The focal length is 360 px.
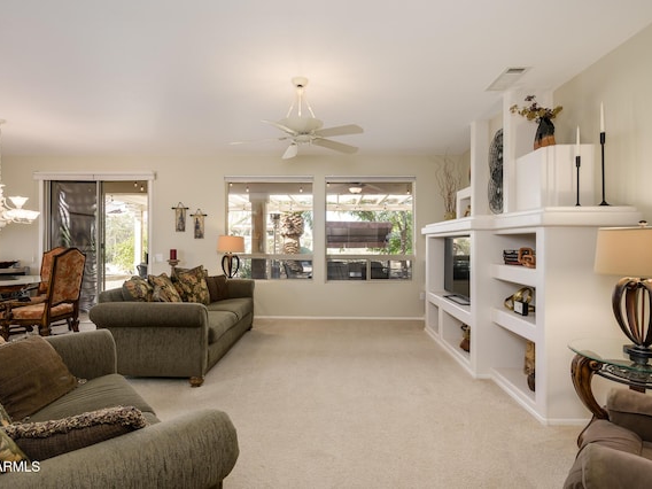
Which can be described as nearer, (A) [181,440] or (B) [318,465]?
(A) [181,440]

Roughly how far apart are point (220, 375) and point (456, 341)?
2.56 meters

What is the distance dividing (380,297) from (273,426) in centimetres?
344

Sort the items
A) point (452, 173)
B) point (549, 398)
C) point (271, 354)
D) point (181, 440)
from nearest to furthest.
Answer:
point (181, 440) < point (549, 398) < point (271, 354) < point (452, 173)

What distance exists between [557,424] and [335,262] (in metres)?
3.68

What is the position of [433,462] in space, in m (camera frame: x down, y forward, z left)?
(1.17, 1.96, -0.58)

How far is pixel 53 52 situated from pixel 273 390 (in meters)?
2.98

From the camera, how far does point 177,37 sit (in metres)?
2.40

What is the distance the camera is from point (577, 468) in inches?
48.6

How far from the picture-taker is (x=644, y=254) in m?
1.71

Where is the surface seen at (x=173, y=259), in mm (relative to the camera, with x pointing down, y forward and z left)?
(228, 5336, 2239)

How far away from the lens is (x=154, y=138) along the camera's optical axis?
15.4 feet

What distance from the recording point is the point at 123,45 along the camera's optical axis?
2.51 m

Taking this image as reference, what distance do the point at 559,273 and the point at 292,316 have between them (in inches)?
154

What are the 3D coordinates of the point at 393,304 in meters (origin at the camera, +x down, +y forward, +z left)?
(0.92, 5.55, -1.02)

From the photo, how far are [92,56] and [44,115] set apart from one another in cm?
173

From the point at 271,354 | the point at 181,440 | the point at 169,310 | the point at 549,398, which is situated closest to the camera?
the point at 181,440

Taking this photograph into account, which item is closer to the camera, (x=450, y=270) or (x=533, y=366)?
(x=533, y=366)

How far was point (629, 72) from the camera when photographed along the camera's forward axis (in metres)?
2.42

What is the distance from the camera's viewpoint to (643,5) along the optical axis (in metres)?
2.08

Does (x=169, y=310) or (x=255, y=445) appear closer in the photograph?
(x=255, y=445)

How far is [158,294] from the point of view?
3352 millimetres

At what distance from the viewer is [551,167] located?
2.70 metres
